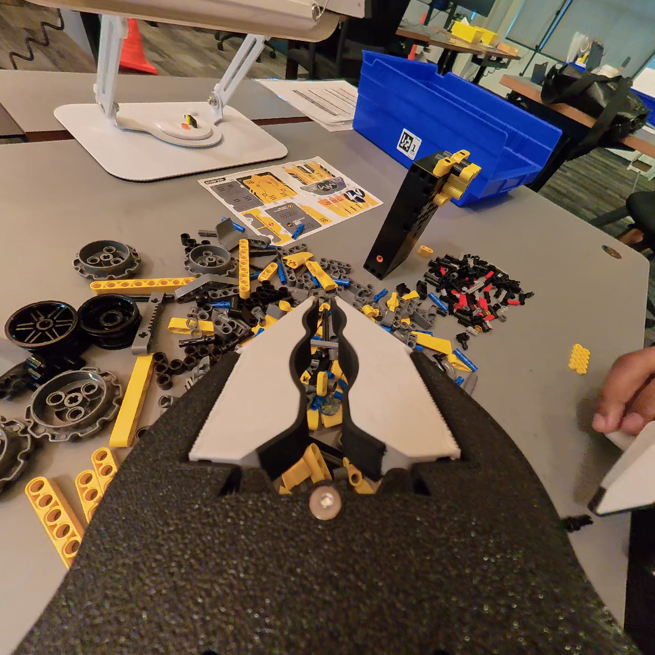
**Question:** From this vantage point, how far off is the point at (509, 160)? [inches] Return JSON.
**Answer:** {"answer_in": 19.7}

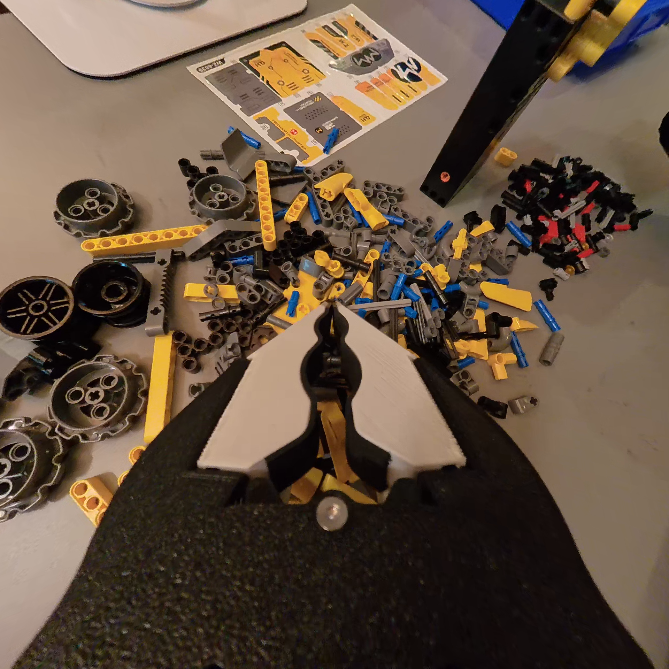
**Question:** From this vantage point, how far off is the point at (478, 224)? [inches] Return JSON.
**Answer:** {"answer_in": 8.4}

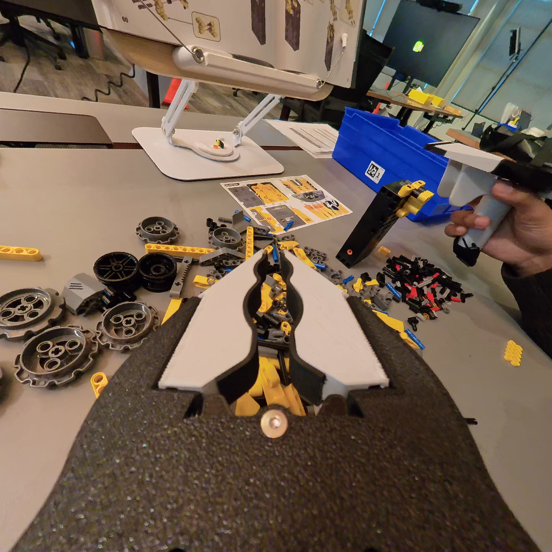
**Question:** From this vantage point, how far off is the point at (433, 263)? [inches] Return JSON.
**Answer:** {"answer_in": 14.6}

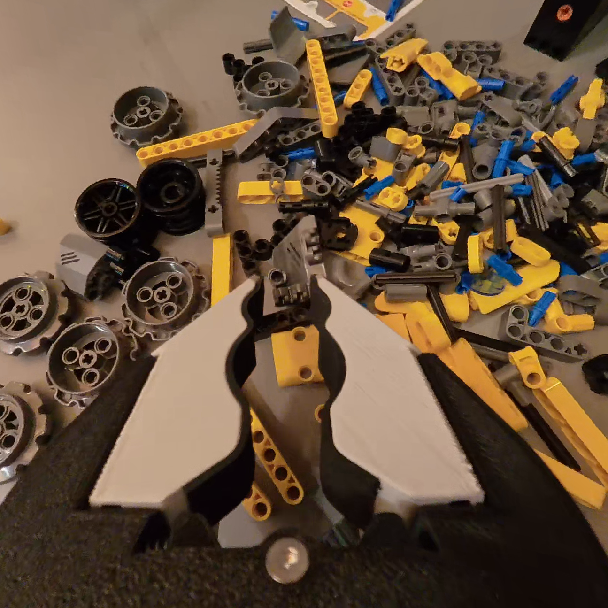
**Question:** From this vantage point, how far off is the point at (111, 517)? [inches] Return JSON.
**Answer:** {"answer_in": 2.3}

